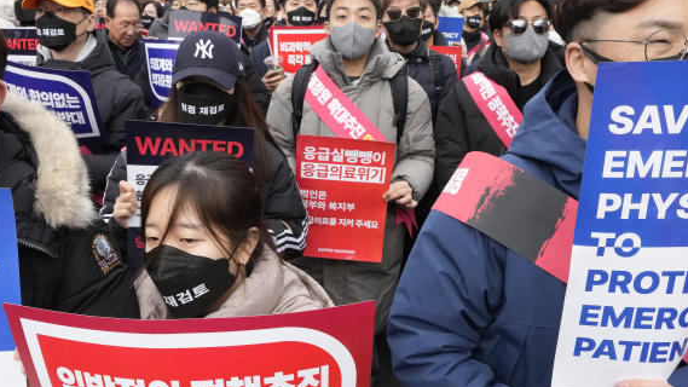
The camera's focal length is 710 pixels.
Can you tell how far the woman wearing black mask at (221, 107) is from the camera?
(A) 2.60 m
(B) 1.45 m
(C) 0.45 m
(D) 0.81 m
(B) 1.45 m
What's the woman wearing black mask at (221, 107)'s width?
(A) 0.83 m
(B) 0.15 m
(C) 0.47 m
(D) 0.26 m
(C) 0.47 m
